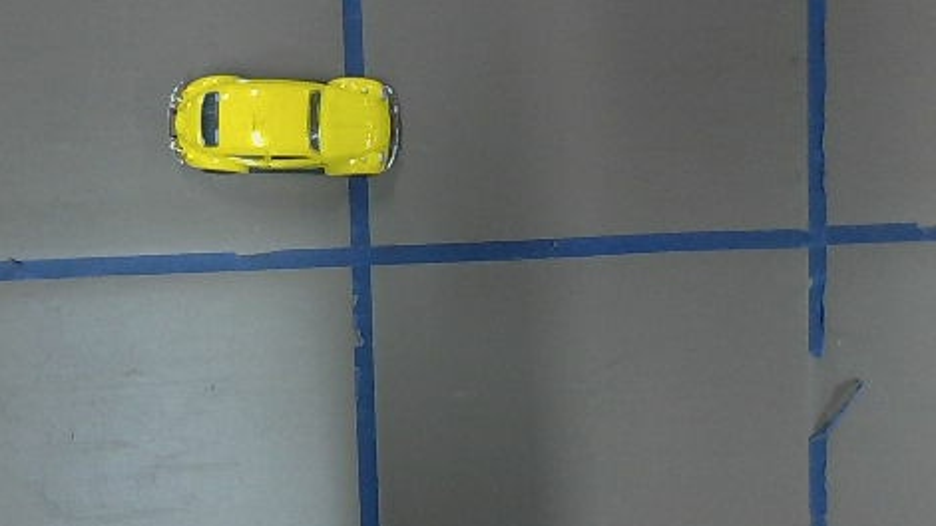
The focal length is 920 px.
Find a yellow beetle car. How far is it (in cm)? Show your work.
Location: (232, 124)
Edge pixels: (169, 123), (398, 127)
Size in pixels = √((398 - 169)² + (127 - 123)²) = 229 px
Physical size ≈ 11.3 cm
Depth = focal length · physical size / size in pixels = 920 · 11.3 / 229 = 45.4 cm
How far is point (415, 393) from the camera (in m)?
0.480
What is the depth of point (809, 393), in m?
0.490
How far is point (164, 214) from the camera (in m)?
0.470
